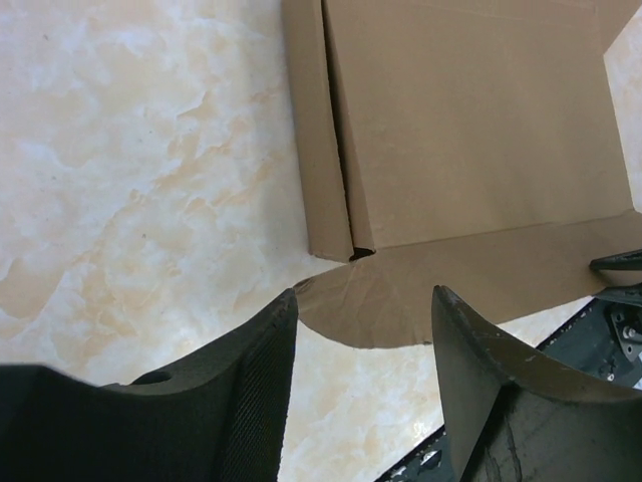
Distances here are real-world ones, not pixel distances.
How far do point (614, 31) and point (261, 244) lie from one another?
1.422 ft

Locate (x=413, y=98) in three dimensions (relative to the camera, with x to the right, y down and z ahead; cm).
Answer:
(5.8, -8.9, 26.5)

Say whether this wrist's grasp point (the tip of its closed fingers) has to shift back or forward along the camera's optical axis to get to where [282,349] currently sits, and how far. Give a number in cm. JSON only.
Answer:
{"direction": "back", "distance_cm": 3.5}

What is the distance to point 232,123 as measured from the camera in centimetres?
30.2

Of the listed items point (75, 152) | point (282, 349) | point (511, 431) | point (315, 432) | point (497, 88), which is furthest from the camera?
point (315, 432)

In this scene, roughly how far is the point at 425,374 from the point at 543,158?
0.196 metres

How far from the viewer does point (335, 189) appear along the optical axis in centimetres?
25.7

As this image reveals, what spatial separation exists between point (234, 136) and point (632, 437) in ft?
0.959

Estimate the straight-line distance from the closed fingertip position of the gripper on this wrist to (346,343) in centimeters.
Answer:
5.4

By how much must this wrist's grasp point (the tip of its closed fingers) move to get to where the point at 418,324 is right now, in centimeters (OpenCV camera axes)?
(3.0, 2.0, 5.1)

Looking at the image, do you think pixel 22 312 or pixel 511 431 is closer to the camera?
pixel 511 431

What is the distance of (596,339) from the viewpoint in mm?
430

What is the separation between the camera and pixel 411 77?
0.874 ft

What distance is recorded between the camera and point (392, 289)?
21.9cm

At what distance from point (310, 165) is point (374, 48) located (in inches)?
3.29

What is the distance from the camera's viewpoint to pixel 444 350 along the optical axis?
11.6cm

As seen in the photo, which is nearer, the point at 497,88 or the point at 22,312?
the point at 22,312

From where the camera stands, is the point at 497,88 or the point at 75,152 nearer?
the point at 75,152

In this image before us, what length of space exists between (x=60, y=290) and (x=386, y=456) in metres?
0.260

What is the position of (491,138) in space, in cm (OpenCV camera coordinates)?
(11.6, -7.0, 28.5)

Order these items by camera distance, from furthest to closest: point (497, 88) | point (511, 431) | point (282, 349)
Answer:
point (497, 88), point (282, 349), point (511, 431)

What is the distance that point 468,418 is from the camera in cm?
8.8

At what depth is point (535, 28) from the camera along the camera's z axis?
0.312m

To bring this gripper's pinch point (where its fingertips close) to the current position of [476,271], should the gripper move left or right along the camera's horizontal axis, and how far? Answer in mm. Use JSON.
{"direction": "right", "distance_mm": 75}

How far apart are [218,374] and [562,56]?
1.188 ft

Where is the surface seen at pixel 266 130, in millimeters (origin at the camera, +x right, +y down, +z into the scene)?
(-37, -78, 310)

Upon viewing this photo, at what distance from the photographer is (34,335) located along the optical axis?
0.860 ft
